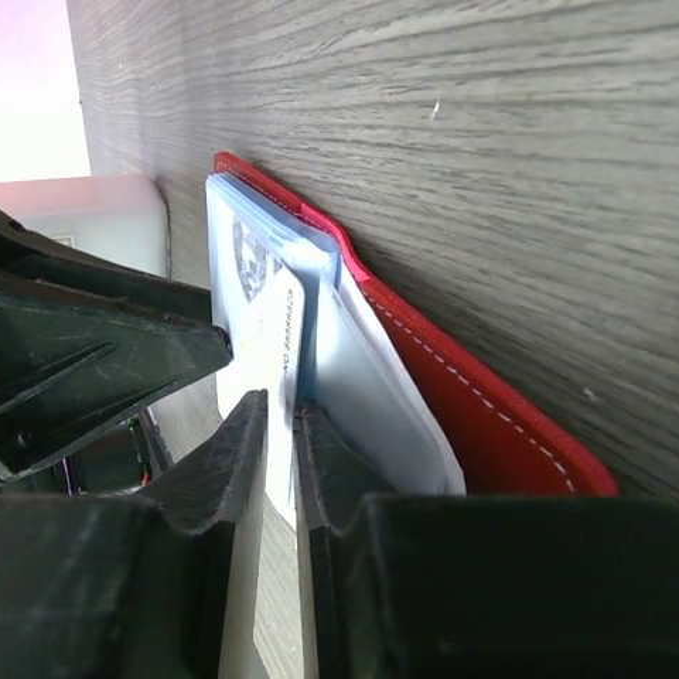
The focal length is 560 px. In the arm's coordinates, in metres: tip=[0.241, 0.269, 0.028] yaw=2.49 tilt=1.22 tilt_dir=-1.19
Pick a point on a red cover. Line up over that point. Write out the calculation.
Red cover: at (509, 449)
Going straight down, the gripper lands at: (277, 405)
Error right in the image ≈ 0.068 m
Error up in the image ≈ 0.024 m, after correcting for the viewing angle (in raw pixels, the point is below the landing spot)
Image right, in the arm's axes = (cos(yaw), sin(yaw)) = (cos(2.49), sin(2.49)) = (-0.795, 0.606)
Image up, in the arm's axes = (-sin(yaw), cos(yaw)) = (-0.606, -0.795)
Move = error right · image right + error up · image up = 0.068 · (-0.795, 0.606) + 0.024 · (-0.606, -0.795) = (-0.069, 0.022) m
New position = tip + move = (0.241, 0.269) + (-0.069, 0.022) = (0.172, 0.291) m
Length of the move = √((-0.069)² + 0.022²) = 0.072 m
Lined up before the move (within 0.02 m)? 0.072 ≥ 0.02, so no
